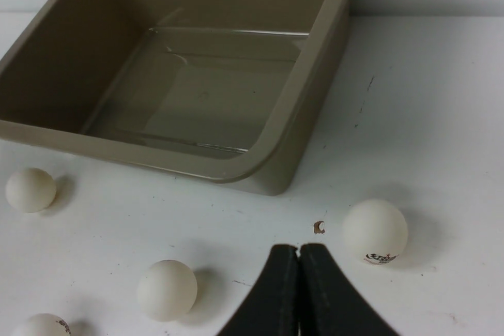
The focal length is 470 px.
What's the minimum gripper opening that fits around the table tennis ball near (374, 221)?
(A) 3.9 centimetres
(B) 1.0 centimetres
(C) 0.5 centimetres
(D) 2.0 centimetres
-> A
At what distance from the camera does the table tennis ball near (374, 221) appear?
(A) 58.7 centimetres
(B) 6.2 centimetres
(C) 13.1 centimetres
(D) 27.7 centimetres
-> D
